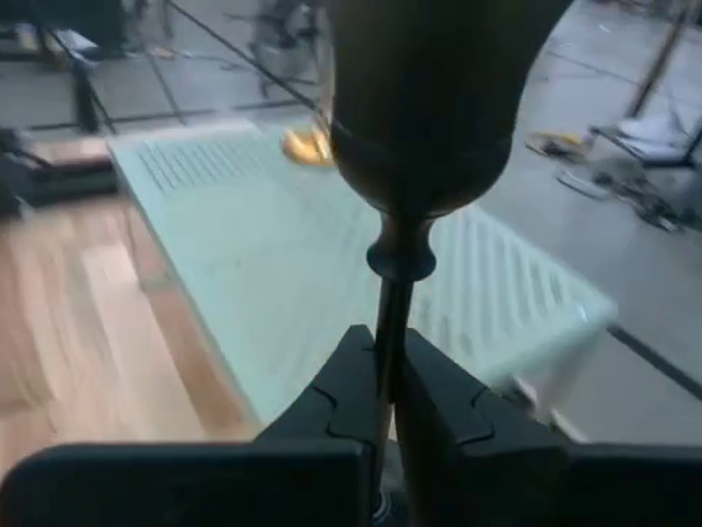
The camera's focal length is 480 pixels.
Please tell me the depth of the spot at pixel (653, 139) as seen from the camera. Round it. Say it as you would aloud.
three hundred twenty-three centimetres
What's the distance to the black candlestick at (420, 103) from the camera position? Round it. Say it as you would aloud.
seven centimetres
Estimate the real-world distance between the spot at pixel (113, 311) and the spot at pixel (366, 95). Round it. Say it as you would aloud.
forty-four centimetres
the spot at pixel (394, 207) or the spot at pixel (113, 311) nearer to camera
the spot at pixel (394, 207)
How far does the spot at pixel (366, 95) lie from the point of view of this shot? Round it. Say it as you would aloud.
seven centimetres
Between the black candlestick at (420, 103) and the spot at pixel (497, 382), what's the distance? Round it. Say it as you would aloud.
twenty centimetres
